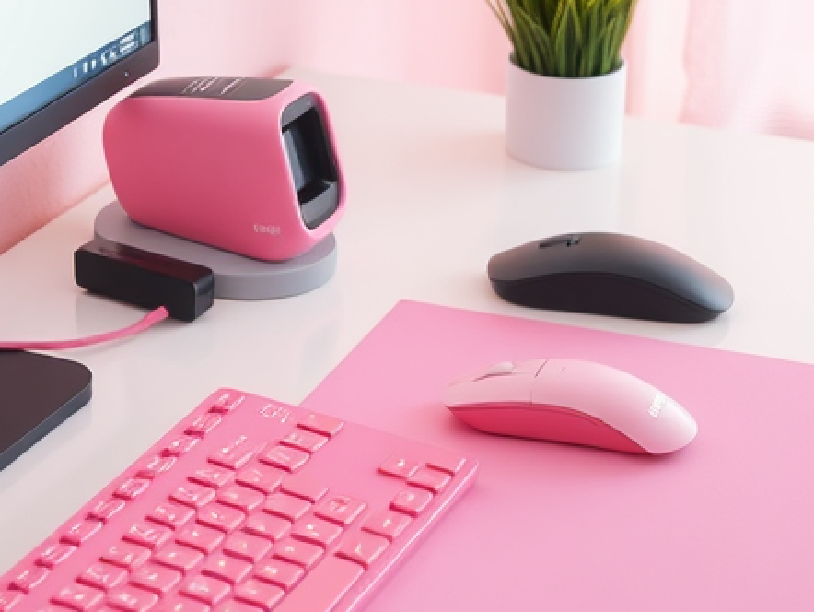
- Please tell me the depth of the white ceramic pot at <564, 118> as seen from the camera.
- 149 cm.
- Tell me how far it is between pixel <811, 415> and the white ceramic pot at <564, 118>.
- 31 cm.
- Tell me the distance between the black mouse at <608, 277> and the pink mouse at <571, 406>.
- 13 cm.
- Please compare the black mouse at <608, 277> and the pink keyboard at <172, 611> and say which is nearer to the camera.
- The pink keyboard.
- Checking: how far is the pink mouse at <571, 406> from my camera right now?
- 119 cm.
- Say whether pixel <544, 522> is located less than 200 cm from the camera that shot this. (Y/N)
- Y.
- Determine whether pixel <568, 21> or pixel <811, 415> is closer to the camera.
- Pixel <811, 415>.
